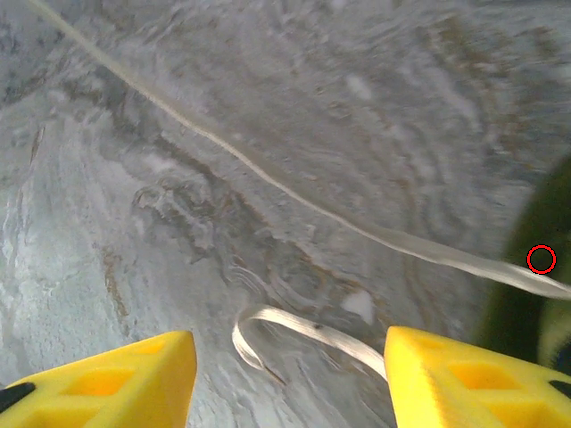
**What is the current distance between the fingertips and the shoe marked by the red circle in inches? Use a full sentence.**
The shoe marked by the red circle sits 5.9 inches from the gripper's fingertips.

